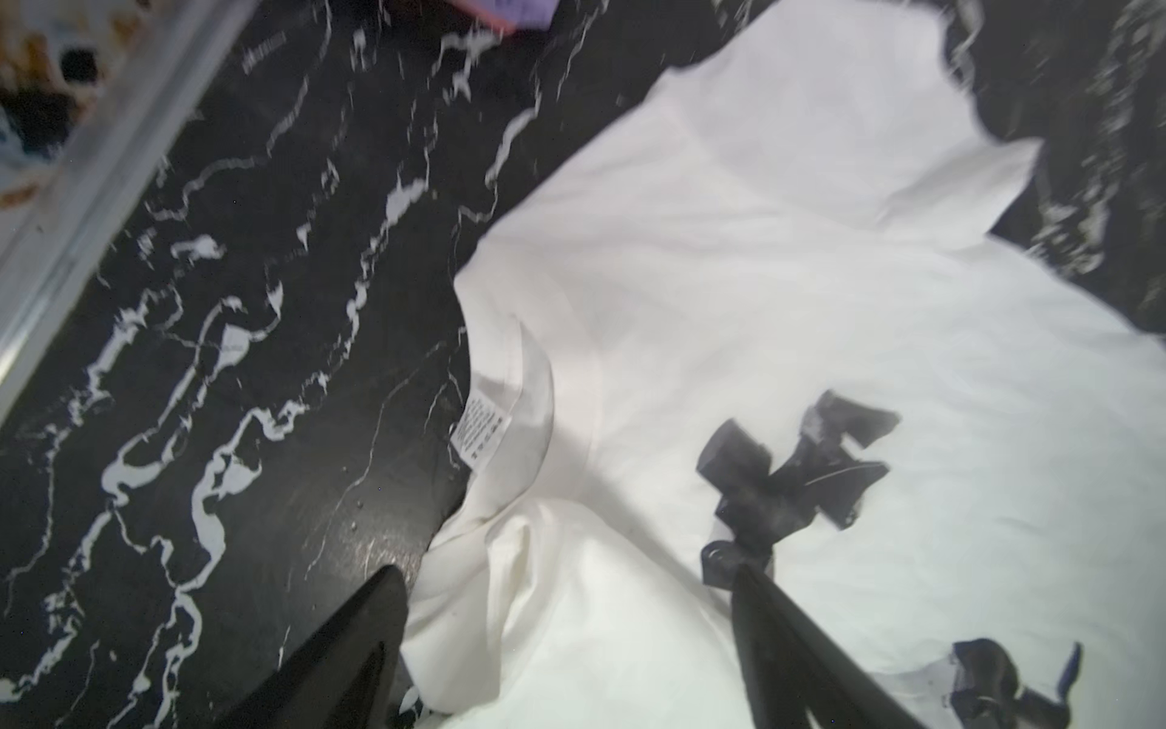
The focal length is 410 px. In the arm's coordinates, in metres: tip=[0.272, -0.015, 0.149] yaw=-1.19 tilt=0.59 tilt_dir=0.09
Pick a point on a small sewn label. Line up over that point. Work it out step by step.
Small sewn label: at (483, 423)
Spot straight below the gripper: (536, 502)
Gap right in the picture: about -0.024 m
Gap up in the picture: about 0.030 m
Picture right, in the arm's axes = (cos(yaw), sin(yaw)) = (cos(-1.19), sin(-1.19)) = (0.372, -0.928)
Picture up, in the arm's axes = (-sin(yaw), cos(yaw)) = (0.928, 0.372)
Move = gap right * picture right + gap up * picture up = -0.024 * (0.372, -0.928) + 0.030 * (0.928, 0.372) = (0.019, 0.033) m
New position = tip + move = (0.272, -0.015) + (0.019, 0.033) = (0.291, 0.018) m
Length of the move = sqrt(0.019^2 + 0.033^2) = 0.038 m
Lined up already (within 0.02 m)? 0.038 >= 0.02, so no
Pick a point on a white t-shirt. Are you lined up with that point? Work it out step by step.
White t-shirt: at (755, 256)
Spot straight below the gripper: (536, 502)
Gap right in the picture: about 0.134 m
Gap up in the picture: about 0.121 m
Picture right, in the arm's axes = (cos(yaw), sin(yaw)) = (cos(-1.19), sin(-1.19)) = (0.372, -0.928)
Picture up, in the arm's axes = (-sin(yaw), cos(yaw)) = (0.928, 0.372)
Move = gap right * picture right + gap up * picture up = 0.134 * (0.372, -0.928) + 0.121 * (0.928, 0.372) = (0.162, -0.079) m
New position = tip + move = (0.272, -0.015) + (0.162, -0.079) = (0.434, -0.094) m
Length of the move = sqrt(0.162^2 + (-0.079)^2) = 0.180 m
Lined up (within 0.02 m)? 0.180 >= 0.02, so no
